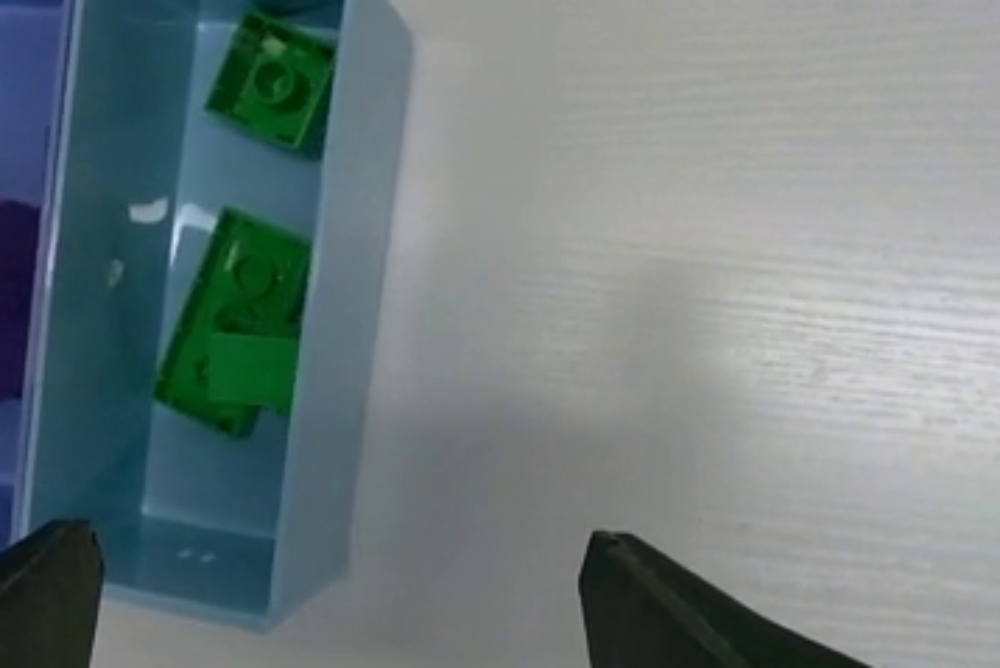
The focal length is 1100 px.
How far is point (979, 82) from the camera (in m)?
0.29
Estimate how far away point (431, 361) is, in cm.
33.3
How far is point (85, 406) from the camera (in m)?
0.31
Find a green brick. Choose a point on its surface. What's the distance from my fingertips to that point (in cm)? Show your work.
Where the fingertips would meet: at (332, 556), depth ≈ 14.9 cm
Green brick: at (272, 88), depth ≈ 32.8 cm
Forward = object depth − fingertip depth = 32.8 − 14.9 = 17.9 cm
Right of the fingertips ≈ -2.1 cm
Down from the fingertips ≈ -11.3 cm
Straight-line distance = √(forward² + right² + down²) = √(17.9² + (-2.1)² + (-11.3)²) = 21.3 cm
